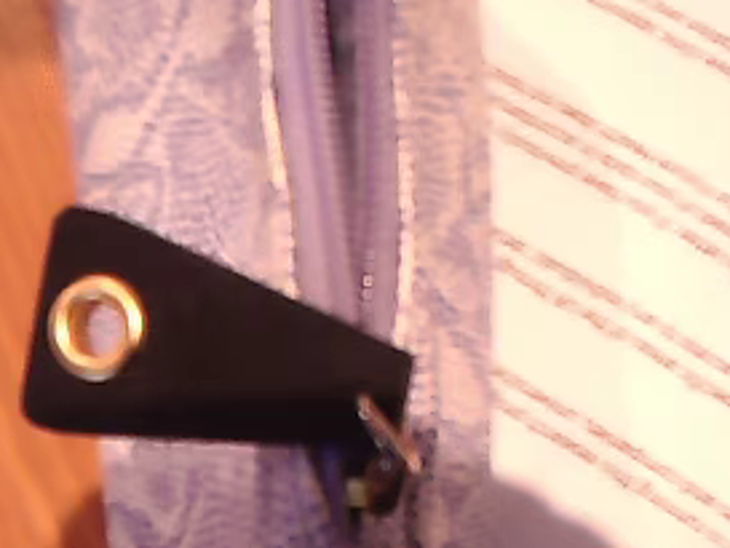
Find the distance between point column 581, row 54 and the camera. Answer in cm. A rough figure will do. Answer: about 23 centimeters
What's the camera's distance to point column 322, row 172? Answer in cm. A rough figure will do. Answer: about 12 centimeters
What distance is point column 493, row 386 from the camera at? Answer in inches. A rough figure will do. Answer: about 8 inches
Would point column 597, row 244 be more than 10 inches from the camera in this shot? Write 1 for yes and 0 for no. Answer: 0
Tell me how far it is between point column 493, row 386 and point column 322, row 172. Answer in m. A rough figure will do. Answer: about 0.10 meters
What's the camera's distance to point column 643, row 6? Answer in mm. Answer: about 232 millimeters
